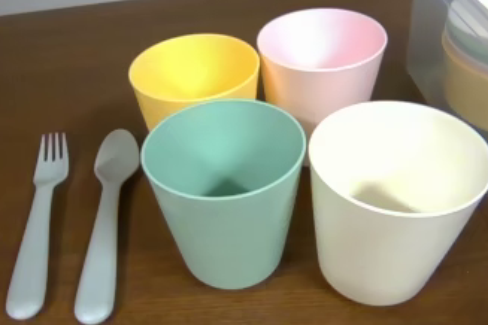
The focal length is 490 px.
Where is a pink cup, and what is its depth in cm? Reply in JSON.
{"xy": [321, 45], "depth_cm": 32.3}
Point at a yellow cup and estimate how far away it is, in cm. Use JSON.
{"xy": [199, 67], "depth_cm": 32.0}
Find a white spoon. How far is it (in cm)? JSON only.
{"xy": [115, 163], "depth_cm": 35.2}
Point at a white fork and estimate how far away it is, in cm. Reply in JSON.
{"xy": [26, 288], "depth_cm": 28.4}
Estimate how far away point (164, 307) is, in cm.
27.1
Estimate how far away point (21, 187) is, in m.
0.36
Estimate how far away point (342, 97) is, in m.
0.28
